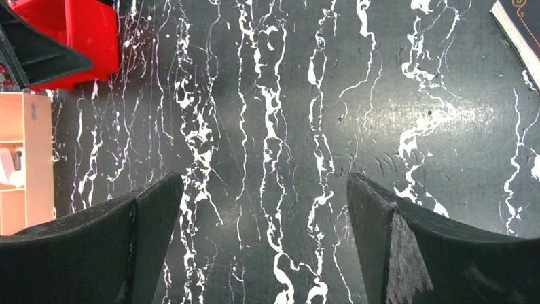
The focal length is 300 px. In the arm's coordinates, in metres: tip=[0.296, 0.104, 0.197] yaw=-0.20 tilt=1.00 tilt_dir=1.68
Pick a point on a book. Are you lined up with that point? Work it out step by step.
Book: pixel (528, 11)
Going straight down, the gripper lands at: (342, 169)
Offset right in the image: about 0.160 m
Offset up in the image: about 0.128 m
Image right, in the arm's axes = (cos(yaw), sin(yaw)) = (cos(-0.20), sin(-0.20)) = (0.980, -0.199)
Image up, in the arm's axes = (-sin(yaw), cos(yaw)) = (0.199, 0.980)
Move = offset right * image right + offset up * image up = 0.160 * (0.980, -0.199) + 0.128 * (0.199, 0.980) = (0.182, 0.094) m
Target = tip + move = (0.296, 0.104) + (0.182, 0.094) = (0.478, 0.198) m
Distance to move = sqrt(0.182^2 + 0.094^2) = 0.205 m
Lined up (within 0.02 m)? 0.205 >= 0.02, so no
